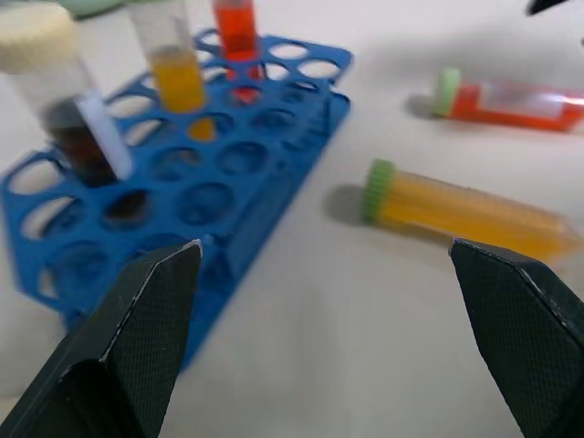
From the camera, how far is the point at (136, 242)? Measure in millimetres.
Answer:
155
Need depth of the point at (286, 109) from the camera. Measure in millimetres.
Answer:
217
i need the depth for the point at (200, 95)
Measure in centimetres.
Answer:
21.9
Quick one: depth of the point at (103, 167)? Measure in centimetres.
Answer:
17.1
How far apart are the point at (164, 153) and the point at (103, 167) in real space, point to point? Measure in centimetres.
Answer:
3.5
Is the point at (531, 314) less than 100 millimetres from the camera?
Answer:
yep
